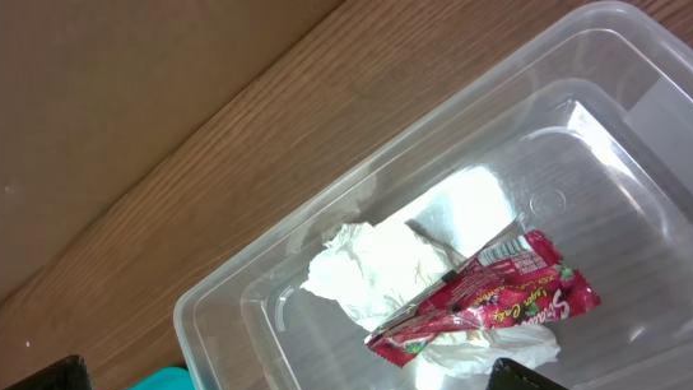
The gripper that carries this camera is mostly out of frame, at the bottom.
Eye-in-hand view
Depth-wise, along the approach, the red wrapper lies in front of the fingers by 139 mm.
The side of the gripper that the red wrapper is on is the right.
